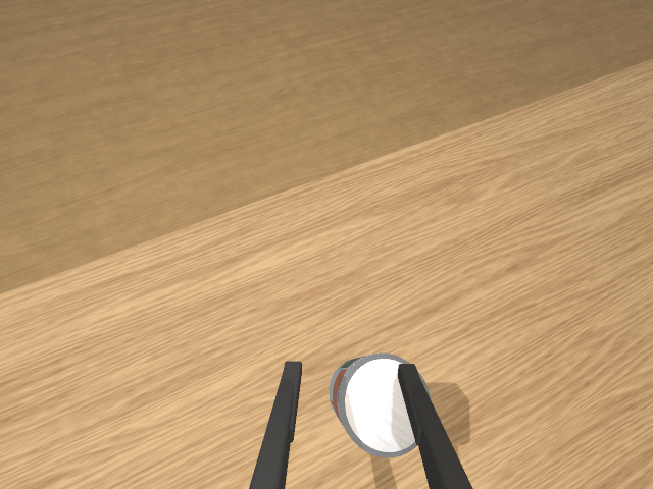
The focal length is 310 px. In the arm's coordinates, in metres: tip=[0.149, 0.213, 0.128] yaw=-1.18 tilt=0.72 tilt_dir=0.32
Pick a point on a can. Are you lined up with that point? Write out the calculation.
Can: pixel (373, 404)
Going straight down, the gripper lands at: (325, 369)
Gap right in the picture ~ 0.027 m
Gap up in the picture ~ -0.023 m
Picture right, in the arm's axes = (cos(yaw), sin(yaw)) = (cos(-1.18), sin(-1.18)) = (0.381, -0.925)
Picture up, in the arm's axes = (-sin(yaw), cos(yaw)) = (0.925, 0.381)
Move = gap right * picture right + gap up * picture up = 0.027 * (0.381, -0.925) + (-0.023) * (0.925, 0.381) = (-0.011, -0.034) m
New position = tip + move = (0.149, 0.213) + (-0.011, -0.034) = (0.138, 0.179) m
Length of the move = sqrt((-0.011)**2 + (-0.034)**2) = 0.036 m
Lined up (within 0.02 m)? 0.036 >= 0.02, so no
